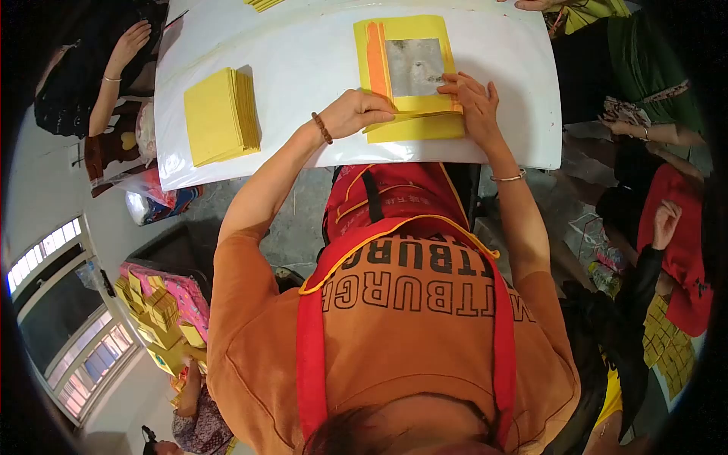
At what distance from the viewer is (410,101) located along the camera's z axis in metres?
0.325

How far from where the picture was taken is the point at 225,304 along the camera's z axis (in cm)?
18.9

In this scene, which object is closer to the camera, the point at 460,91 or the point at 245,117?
the point at 460,91

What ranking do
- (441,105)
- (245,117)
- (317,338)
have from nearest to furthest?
1. (317,338)
2. (441,105)
3. (245,117)

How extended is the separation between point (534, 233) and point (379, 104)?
0.295m

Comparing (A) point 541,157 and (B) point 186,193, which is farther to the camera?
(B) point 186,193

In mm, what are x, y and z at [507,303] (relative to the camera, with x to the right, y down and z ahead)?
(129, 66, 174)

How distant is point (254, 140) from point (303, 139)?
166 millimetres

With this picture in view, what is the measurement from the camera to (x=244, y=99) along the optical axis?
13.70 inches

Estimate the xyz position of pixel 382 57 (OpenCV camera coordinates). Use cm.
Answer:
(2.9, -28.1, 30.1)

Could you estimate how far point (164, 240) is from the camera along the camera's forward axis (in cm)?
143.8

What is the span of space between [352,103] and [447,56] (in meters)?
0.193

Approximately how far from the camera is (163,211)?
138.9 cm

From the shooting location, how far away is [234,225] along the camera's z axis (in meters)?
0.287

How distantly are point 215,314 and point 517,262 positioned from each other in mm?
391

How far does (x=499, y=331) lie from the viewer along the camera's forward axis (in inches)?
6.05

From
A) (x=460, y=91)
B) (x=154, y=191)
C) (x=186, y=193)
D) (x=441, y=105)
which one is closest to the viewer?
(x=460, y=91)

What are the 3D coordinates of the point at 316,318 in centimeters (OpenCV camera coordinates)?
(-4.1, 7.5, 18.5)

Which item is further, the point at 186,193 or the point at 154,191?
the point at 186,193

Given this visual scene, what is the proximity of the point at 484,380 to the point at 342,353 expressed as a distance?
11.0 centimetres

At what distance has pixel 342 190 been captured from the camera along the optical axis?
0.640m

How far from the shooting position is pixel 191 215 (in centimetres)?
169.3

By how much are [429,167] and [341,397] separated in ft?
1.453
